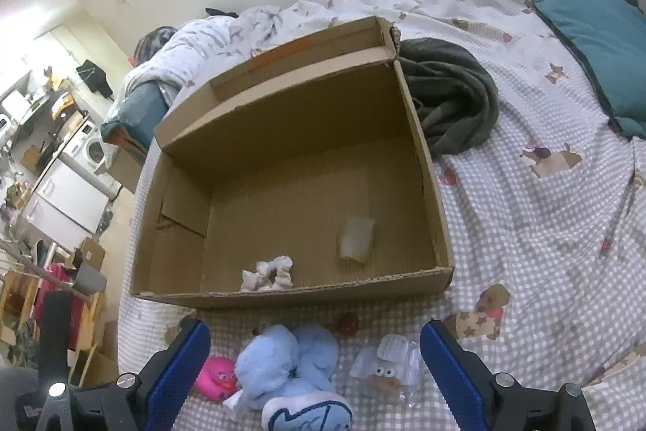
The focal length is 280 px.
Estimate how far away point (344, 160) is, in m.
0.29
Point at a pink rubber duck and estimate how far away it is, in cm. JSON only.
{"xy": [217, 377], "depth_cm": 20.8}
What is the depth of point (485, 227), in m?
0.21
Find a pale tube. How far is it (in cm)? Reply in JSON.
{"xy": [356, 238], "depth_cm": 24.5}
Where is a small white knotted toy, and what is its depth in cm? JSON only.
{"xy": [269, 274], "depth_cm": 26.7}
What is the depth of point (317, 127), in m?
0.27
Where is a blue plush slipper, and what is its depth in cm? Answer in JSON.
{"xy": [293, 381], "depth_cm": 18.1}
